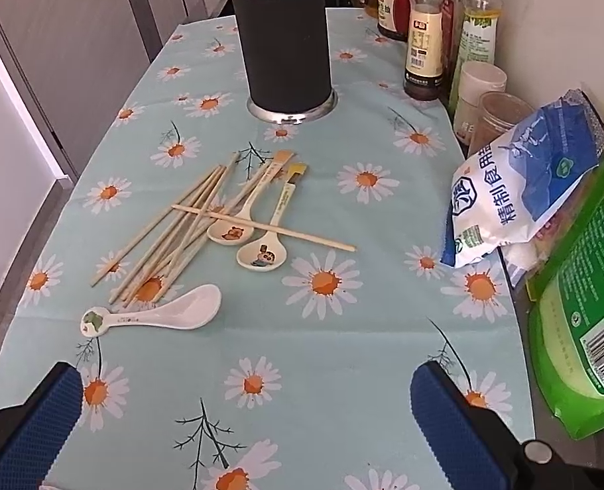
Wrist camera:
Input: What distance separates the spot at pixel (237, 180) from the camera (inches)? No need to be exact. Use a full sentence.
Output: The spot at pixel (237, 180) sits 17 inches from the camera.
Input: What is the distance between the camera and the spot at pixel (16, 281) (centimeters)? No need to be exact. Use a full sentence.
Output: Seen from the camera, the spot at pixel (16, 281) lies at a depth of 146 centimeters.
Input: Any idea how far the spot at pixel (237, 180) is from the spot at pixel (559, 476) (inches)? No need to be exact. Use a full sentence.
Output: The straight-line distance between the spot at pixel (237, 180) and the spot at pixel (559, 476) is 16 inches.
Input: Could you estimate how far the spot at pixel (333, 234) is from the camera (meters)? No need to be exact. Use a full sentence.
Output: The depth of the spot at pixel (333, 234) is 0.38 meters.
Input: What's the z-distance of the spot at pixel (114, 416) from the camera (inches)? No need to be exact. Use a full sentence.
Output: The depth of the spot at pixel (114, 416) is 11 inches.
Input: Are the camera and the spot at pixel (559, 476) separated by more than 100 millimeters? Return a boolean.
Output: False
